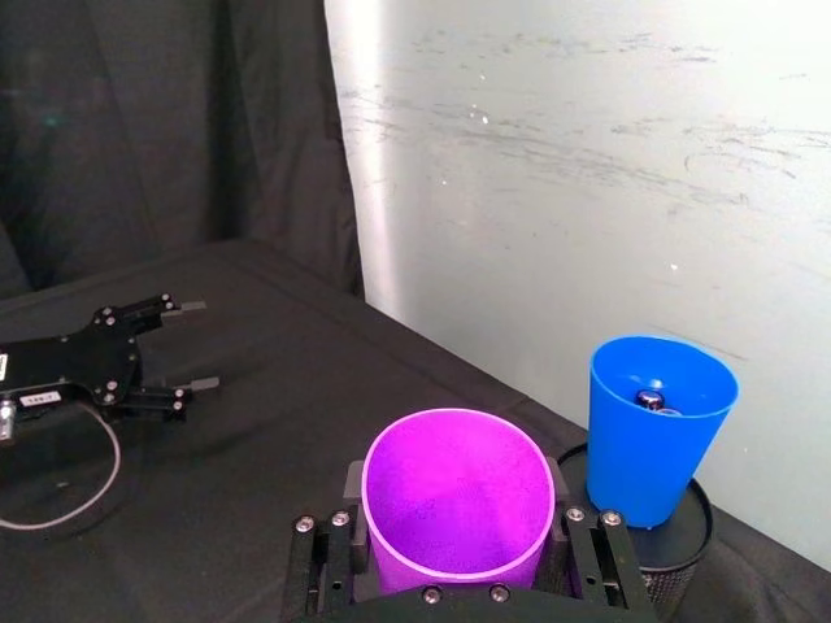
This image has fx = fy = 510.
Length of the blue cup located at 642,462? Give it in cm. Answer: ~9.5 centimeters.
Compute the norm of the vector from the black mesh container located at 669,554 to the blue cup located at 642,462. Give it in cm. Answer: ~5.4 centimeters.
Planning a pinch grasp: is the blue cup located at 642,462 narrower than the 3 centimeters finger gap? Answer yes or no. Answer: No.
